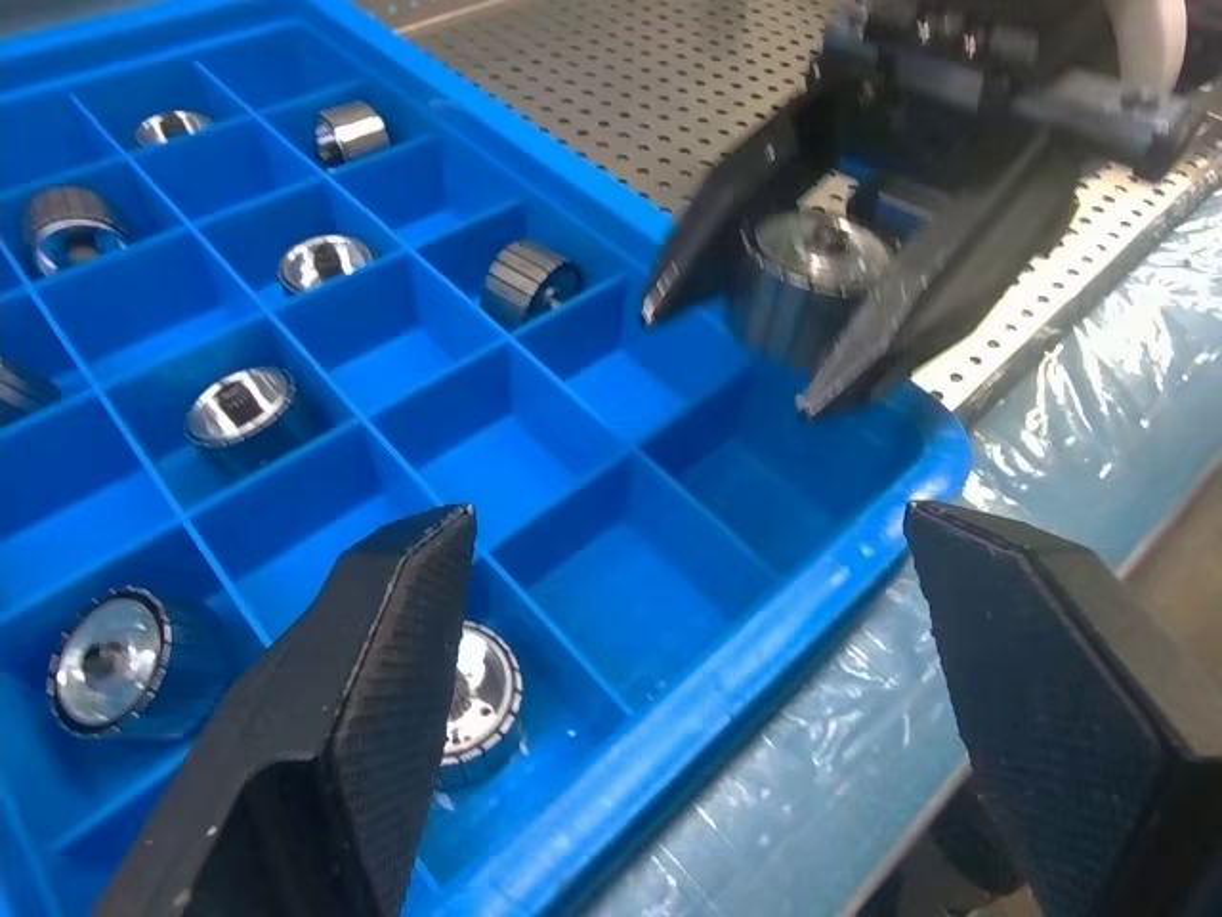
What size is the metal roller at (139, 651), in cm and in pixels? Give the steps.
Physical size ≈ 3.5 cm
Edges: (137, 738), (142, 589)
Size in the image = sqrt((142 - 137)^2 + (738 - 589)^2) = 149 px
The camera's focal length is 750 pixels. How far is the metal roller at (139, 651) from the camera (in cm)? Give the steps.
Distance = focal length * physical size / size in the image = 750 * 3.5 / 149 = 17.6 cm
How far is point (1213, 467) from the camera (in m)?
0.27
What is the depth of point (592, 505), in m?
0.21
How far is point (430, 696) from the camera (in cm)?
8.2
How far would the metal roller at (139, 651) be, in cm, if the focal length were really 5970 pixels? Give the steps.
Distance = focal length * physical size / size in the image = 5970 * 3.5 / 149 = 140.2 cm
